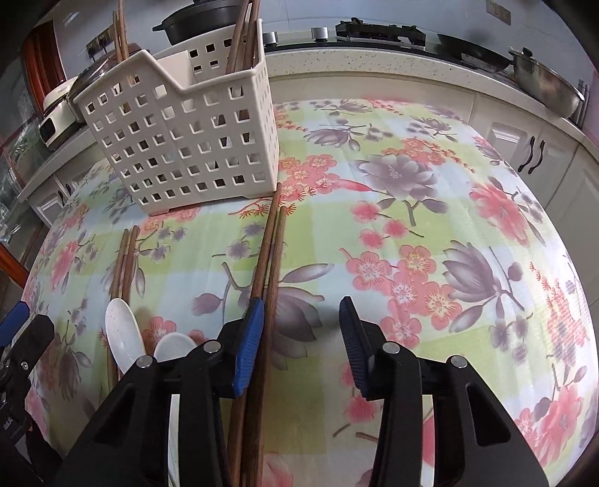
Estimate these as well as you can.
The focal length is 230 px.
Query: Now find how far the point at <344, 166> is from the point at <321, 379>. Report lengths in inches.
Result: 7.2 in
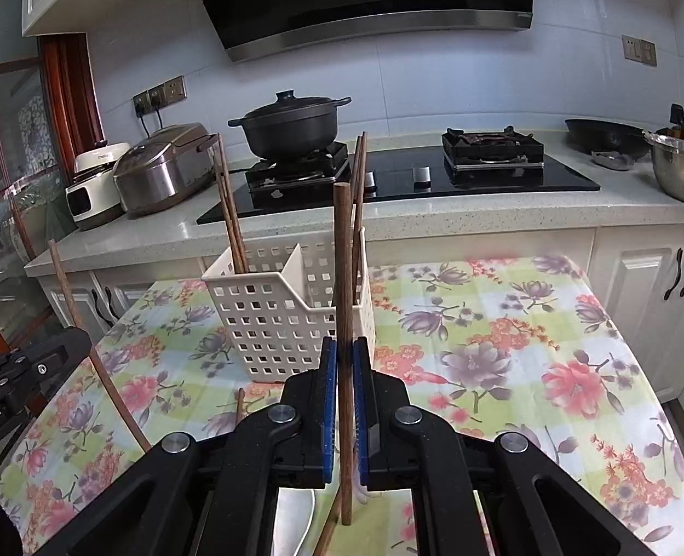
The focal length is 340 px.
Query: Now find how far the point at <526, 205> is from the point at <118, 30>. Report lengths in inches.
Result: 59.5 in
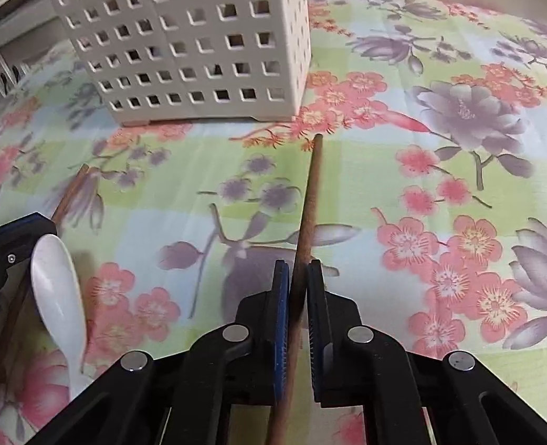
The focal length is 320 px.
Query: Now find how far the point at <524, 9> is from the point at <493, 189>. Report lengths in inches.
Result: 13.0 in
